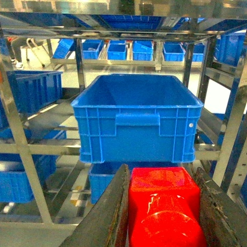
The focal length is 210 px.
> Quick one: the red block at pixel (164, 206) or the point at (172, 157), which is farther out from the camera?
the point at (172, 157)
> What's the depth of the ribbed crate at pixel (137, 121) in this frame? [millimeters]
491 millimeters
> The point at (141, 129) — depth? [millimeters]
512 millimeters
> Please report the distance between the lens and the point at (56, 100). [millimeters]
1285 millimeters
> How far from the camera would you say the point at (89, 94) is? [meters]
0.645 meters
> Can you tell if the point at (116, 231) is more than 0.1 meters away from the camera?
no
